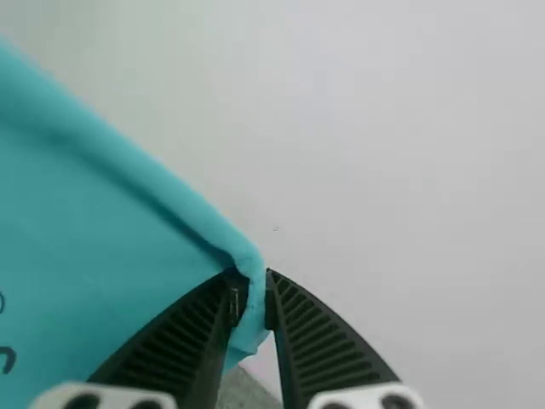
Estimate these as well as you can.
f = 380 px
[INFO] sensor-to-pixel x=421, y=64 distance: 13.1 inches
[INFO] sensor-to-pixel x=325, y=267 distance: 13.8 inches
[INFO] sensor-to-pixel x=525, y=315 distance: 13.6 inches
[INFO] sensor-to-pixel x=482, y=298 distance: 13.5 inches
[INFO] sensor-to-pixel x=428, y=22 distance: 13.1 inches
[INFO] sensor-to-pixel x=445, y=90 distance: 13.0 inches
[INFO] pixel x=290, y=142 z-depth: 13.2 inches
